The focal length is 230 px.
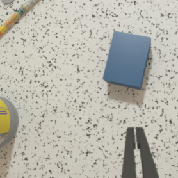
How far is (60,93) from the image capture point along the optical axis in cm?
24.1

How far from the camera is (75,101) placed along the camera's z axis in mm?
236

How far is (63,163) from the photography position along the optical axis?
0.762ft

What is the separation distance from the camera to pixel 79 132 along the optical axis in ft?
0.760

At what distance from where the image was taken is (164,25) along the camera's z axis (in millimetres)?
221

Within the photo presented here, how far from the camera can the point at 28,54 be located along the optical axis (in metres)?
0.254

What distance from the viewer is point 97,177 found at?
0.223 m

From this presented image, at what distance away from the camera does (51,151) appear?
0.237m
